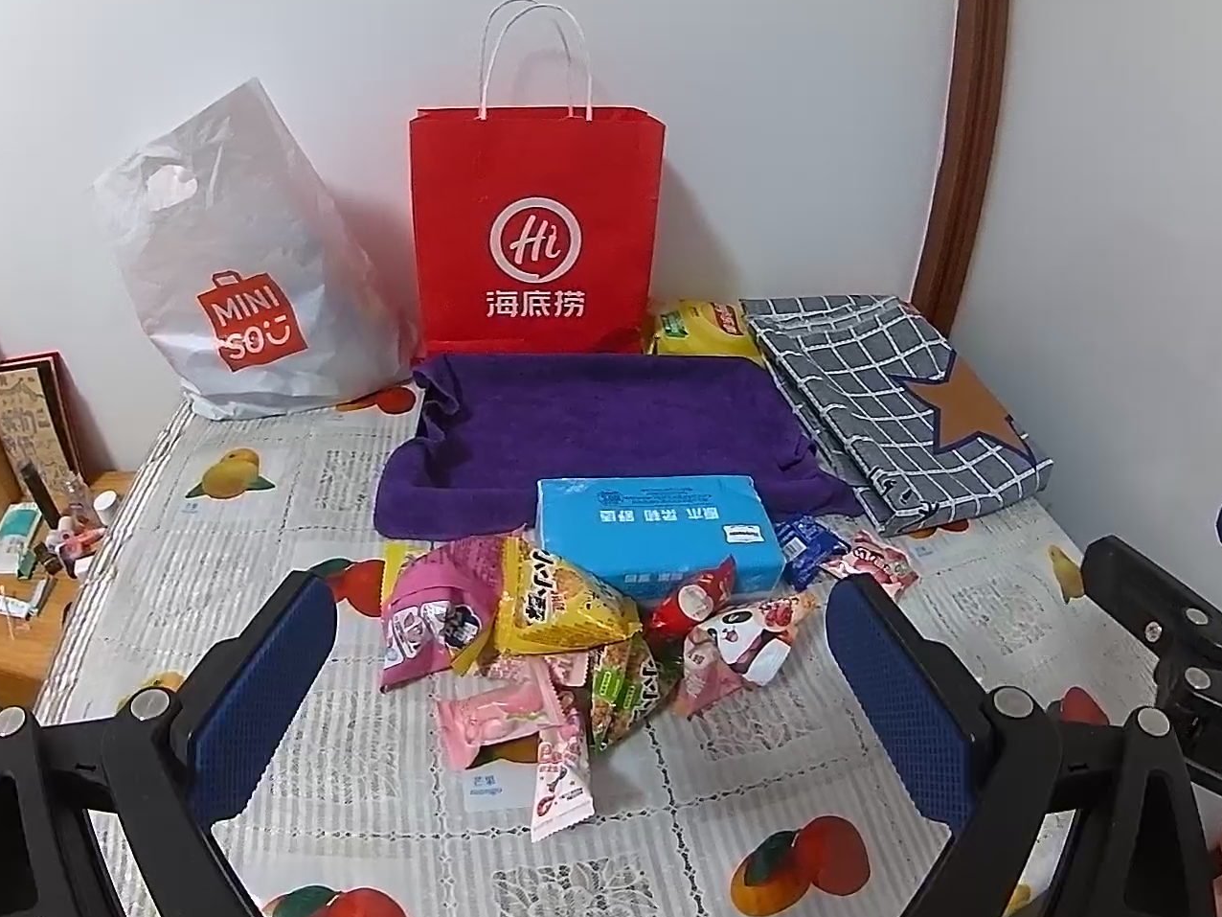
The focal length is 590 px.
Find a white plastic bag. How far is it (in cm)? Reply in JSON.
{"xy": [249, 281], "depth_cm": 44.8}
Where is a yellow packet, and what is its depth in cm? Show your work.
Location: (553, 610)
Edge pixels: (503, 594), (635, 607)
Span in the image = √((635 − 503)² + (607 − 594)²) = 133 px
Actual span ≈ 7.5 cm
Depth = focal length × actual span / span in the image = 590 × 7.5 / 133 = 33.3 cm
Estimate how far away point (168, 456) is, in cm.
46.9
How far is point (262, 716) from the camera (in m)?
0.074
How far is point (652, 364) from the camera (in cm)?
60.1
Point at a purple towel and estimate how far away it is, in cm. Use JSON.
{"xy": [505, 424], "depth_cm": 54.5}
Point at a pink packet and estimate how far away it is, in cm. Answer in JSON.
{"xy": [505, 714], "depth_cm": 27.6}
